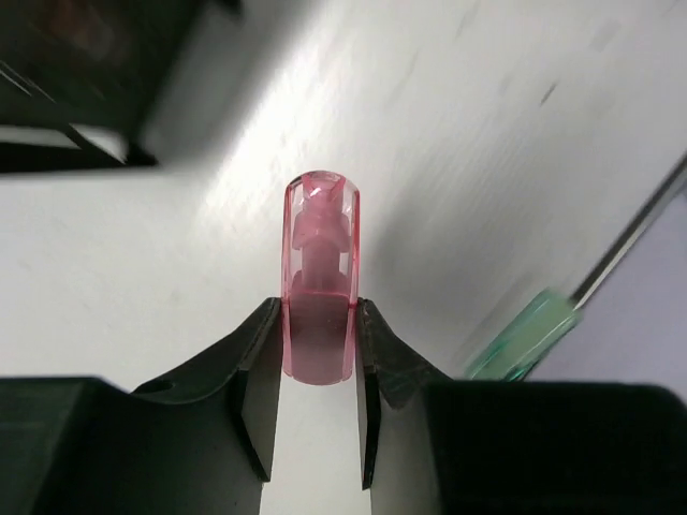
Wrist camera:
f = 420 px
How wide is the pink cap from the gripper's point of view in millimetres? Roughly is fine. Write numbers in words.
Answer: Twenty-four millimetres
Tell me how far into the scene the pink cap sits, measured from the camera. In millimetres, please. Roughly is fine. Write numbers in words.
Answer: One hundred twenty-nine millimetres
